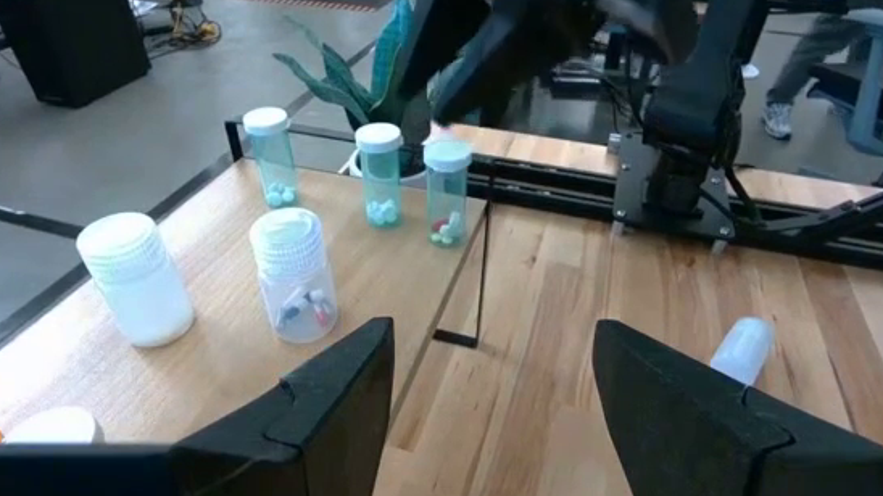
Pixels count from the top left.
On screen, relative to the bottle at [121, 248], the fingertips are lower.
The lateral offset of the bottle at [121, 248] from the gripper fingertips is 0.16 m to the left.
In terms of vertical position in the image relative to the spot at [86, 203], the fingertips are further down.
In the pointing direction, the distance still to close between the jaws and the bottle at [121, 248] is 0.12 m.
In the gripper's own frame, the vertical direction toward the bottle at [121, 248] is down.
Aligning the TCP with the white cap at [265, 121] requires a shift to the left.
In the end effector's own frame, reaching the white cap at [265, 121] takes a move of 0.13 m to the left, 0.02 m up and 0.23 m forward.
